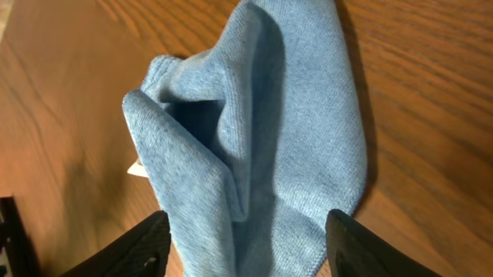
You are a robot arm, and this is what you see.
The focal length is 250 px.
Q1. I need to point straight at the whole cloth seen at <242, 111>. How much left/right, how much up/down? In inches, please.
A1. left 0.1 inches, up 0.6 inches

